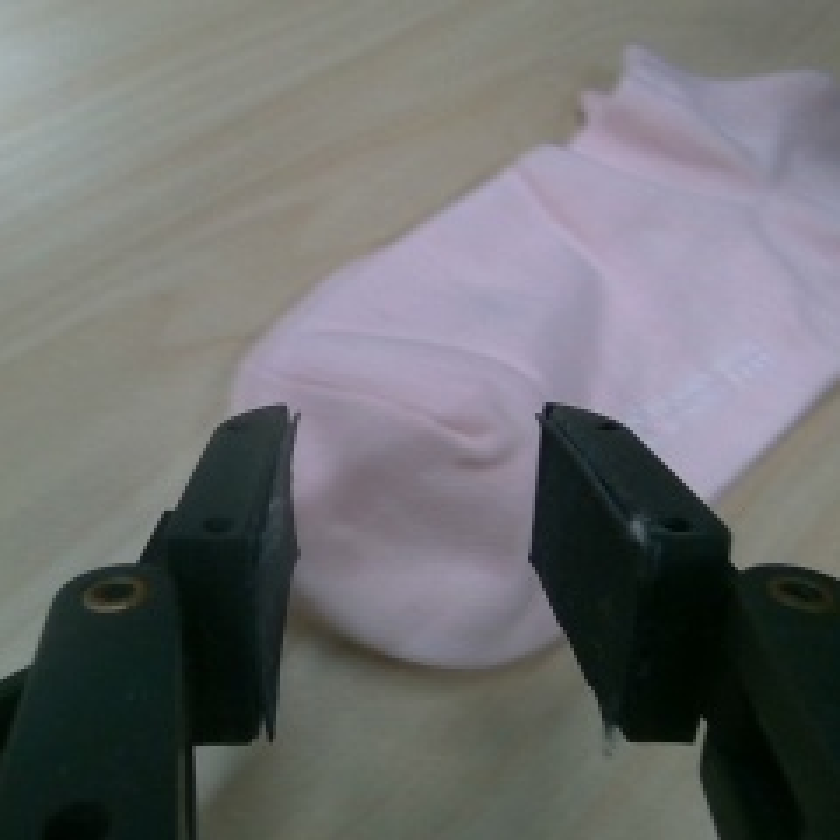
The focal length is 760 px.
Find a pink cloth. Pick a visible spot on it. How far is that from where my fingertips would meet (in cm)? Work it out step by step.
Where the fingertips would meet: pixel (408, 470), depth: about 11.4 cm
Pink cloth: pixel (694, 253), depth: about 16.9 cm
Ahead = object depth - fingertip depth = 16.9 - 11.4 = 5.5 cm
Right of the fingertips: about 6.9 cm
Down from the fingertips: about -4.5 cm
Distance = sqrt(ahead^2 + right^2 + down^2) = sqrt(5.5^2 + 6.9^2 + (-4.5)^2) = 9.9 cm
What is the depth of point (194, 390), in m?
0.146
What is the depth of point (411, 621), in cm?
11.1
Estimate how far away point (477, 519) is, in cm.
11.3
